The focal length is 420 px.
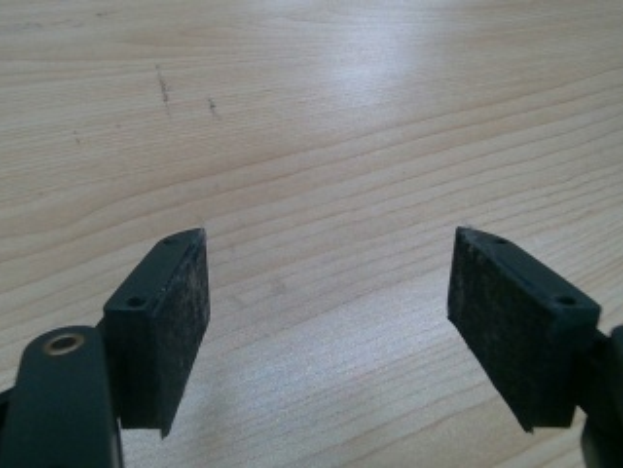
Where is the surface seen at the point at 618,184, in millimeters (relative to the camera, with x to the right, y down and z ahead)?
(146, -24, 209)

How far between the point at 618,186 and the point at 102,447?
0.239m

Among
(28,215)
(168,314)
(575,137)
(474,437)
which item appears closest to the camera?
(168,314)

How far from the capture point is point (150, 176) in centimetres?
17.7

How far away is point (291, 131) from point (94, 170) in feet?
0.295

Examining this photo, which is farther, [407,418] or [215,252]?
[215,252]

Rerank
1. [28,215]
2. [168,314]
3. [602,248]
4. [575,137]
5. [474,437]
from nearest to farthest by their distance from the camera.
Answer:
[168,314] < [474,437] < [28,215] < [602,248] < [575,137]

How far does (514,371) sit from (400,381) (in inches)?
2.72

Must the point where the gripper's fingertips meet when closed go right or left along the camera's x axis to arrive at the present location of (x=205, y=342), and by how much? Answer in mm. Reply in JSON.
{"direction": "left", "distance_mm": 39}

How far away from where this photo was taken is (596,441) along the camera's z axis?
2.60 inches

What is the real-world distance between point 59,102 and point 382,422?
0.197 meters

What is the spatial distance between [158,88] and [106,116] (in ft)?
0.098

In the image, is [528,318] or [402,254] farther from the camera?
[402,254]

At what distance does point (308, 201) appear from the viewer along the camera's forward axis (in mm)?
180

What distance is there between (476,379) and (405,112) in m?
0.133

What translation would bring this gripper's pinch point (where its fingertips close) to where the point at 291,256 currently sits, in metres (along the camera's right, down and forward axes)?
(-0.011, 0.001, 0.051)

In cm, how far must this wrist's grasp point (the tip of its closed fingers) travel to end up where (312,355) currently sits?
4.7

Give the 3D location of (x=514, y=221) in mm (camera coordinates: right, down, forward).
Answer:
(88, -6, 189)

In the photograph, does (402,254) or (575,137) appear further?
(575,137)

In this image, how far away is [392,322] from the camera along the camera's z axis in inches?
6.13

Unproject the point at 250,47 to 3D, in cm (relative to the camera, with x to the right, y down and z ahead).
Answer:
(-3.4, -10.3, 23.3)

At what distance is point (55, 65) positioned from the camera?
206 millimetres

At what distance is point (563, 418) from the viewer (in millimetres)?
75

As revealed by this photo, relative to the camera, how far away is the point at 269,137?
0.198 meters

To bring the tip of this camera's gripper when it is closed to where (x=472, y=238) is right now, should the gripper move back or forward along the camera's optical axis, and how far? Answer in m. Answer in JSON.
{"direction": "back", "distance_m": 0.017}

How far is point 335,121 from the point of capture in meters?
0.209

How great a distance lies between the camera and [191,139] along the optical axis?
0.628 feet
